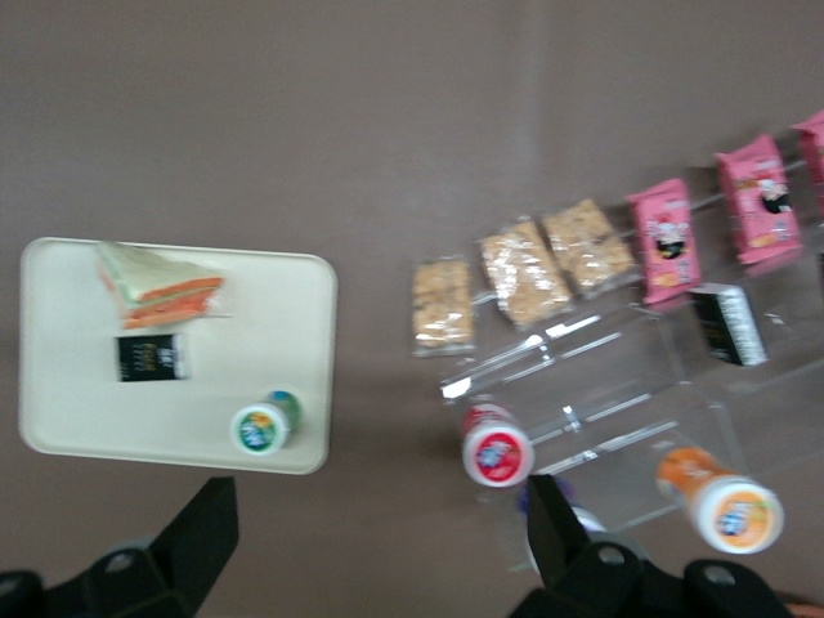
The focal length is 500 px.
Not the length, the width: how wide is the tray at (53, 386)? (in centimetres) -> Around 26.6 centimetres
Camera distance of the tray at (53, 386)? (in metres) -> Around 0.610 metres
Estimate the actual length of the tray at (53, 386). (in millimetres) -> Around 392 millimetres
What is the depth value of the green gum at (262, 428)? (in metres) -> Around 0.522 metres
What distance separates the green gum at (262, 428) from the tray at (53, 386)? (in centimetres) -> Around 30.3 centimetres
